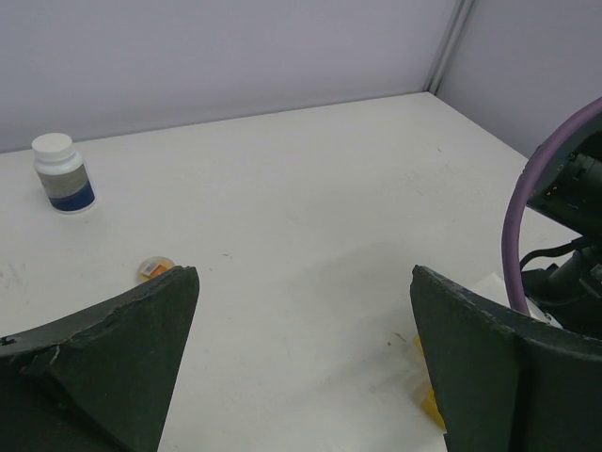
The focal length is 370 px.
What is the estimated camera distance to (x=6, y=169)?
48.8cm

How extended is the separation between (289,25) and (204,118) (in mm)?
213

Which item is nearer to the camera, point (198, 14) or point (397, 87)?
point (198, 14)

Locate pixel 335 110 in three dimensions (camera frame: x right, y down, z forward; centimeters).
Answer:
(6.7, -23.5, 72.8)

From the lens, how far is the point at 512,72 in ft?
2.374

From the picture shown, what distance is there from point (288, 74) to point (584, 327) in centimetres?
59.5

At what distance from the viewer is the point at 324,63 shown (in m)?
0.699

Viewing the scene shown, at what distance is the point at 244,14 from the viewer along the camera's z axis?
57.0cm

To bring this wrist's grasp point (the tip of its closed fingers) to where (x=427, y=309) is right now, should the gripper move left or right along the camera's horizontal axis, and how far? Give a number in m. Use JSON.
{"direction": "right", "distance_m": 0.044}

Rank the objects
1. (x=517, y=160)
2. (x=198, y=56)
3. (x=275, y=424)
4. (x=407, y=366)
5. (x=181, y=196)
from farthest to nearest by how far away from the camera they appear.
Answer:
1. (x=517, y=160)
2. (x=198, y=56)
3. (x=181, y=196)
4. (x=407, y=366)
5. (x=275, y=424)

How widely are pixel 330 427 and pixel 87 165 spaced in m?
0.462

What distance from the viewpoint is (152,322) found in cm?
10.8

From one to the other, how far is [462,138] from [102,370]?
29.79 inches

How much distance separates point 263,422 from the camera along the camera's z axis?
0.314 metres

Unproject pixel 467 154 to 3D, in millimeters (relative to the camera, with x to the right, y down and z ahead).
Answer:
(306, -138, 677)

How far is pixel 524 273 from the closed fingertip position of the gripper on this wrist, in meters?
0.226

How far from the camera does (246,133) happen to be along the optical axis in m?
0.626

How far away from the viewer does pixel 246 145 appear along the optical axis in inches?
23.67

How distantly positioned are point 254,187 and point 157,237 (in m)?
0.154

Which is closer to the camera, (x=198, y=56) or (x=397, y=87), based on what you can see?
(x=198, y=56)

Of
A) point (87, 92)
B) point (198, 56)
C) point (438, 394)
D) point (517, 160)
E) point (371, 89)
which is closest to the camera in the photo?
point (438, 394)

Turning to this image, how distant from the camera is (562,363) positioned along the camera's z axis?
61 millimetres

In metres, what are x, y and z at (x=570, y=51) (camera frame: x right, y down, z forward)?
(0.468, -0.310, 0.635)

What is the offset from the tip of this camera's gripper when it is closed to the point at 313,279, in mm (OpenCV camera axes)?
(14, 39, 280)

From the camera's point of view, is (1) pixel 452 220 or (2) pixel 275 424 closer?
(2) pixel 275 424

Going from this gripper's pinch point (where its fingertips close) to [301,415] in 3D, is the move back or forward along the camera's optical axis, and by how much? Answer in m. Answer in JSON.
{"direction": "forward", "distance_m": 0.173}

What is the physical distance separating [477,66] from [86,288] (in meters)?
0.830
